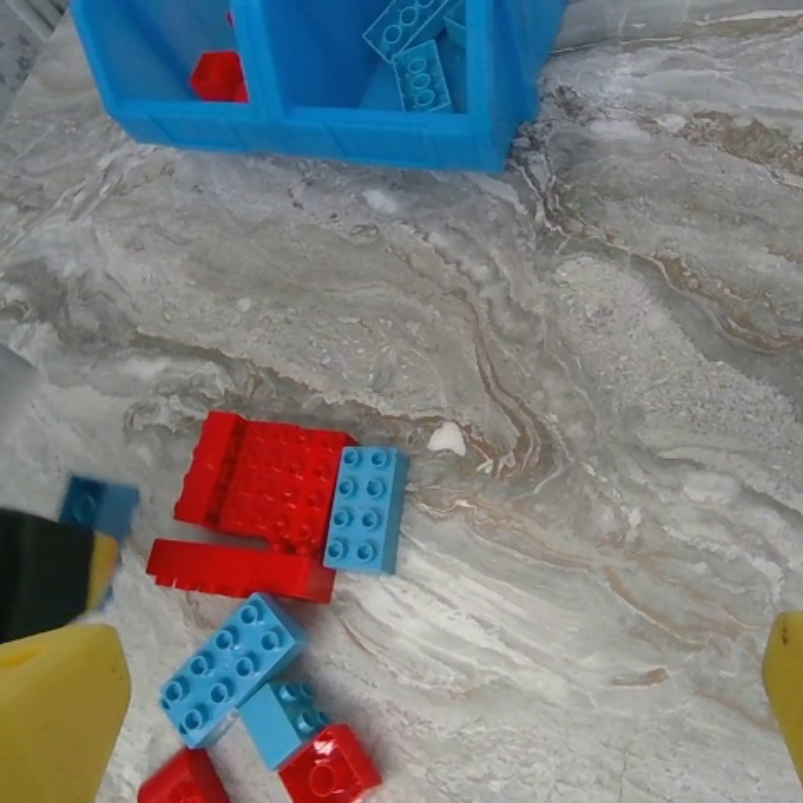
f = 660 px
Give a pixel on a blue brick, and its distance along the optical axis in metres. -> (365, 507), 0.333 meters
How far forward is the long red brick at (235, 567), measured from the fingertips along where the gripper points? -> 0.194 meters
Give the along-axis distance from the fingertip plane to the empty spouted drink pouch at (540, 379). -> not found
